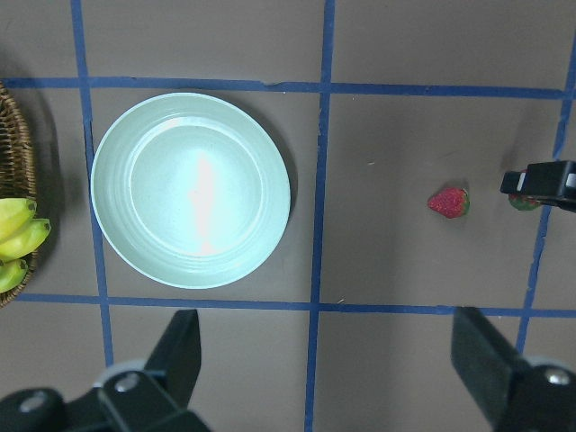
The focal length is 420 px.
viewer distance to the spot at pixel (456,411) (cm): 50.6
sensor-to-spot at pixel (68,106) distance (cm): 41.9
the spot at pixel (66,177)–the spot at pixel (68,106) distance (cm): 7.3
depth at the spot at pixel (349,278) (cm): 46.2
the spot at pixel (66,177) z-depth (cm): 43.7
